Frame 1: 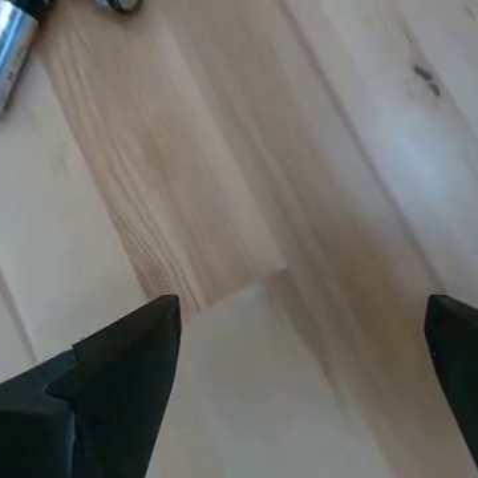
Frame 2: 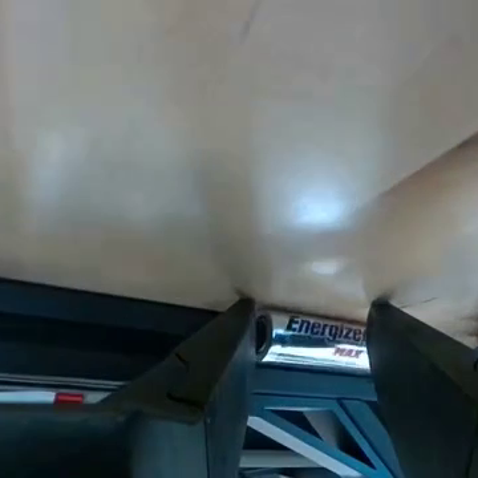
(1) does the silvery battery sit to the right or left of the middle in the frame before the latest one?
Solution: left
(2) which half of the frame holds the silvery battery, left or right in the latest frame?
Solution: right
